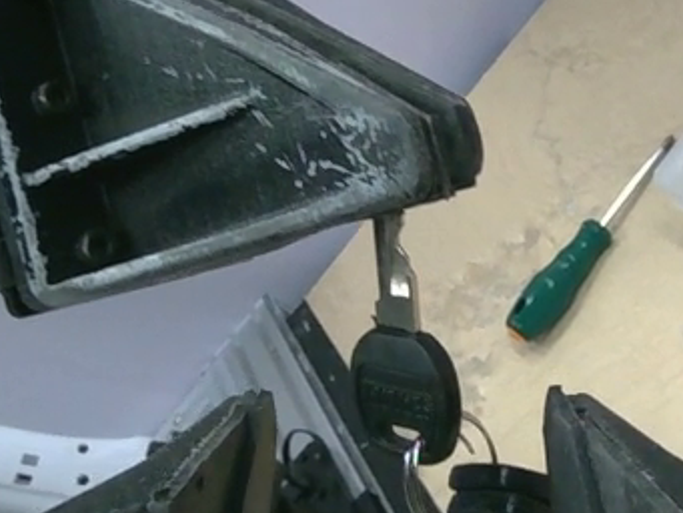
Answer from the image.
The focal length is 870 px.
Q: Checking: how far is the spot at pixel column 223, row 243 from my camera right now?
A: Approximately 15.2 cm
Q: Depth order question: does the spot at pixel column 243, row 171 come after the spot at pixel column 565, row 477 going away from the camera?
A: Yep
Q: From the viewpoint of this shot, is the spot at pixel column 215, row 509 under 6.2 cm away?
A: Nope
Q: Find the distance between the spot at pixel column 645, row 445 and the camera.
A: Approximately 10.5 cm
Q: I'm checking: the spot at pixel column 143, row 121 further than 30 cm from the camera?
A: Nope
Q: distance camera the spot at pixel column 323, row 493
A: Approximately 60.4 cm
